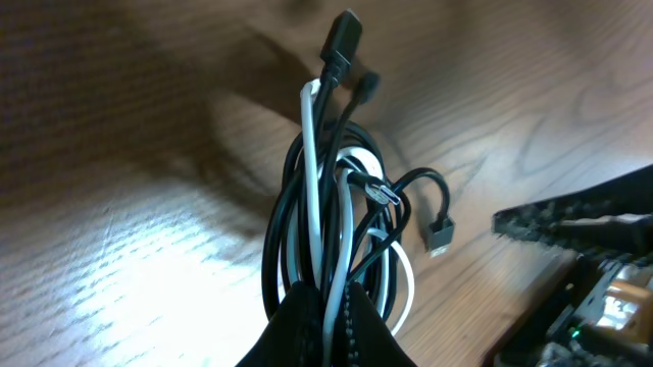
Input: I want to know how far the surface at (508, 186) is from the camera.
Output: 26.6 centimetres
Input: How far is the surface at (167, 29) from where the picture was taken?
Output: 11.5 centimetres
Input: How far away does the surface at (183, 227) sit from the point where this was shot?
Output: 13.2 centimetres
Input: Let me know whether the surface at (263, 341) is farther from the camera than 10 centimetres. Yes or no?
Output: no
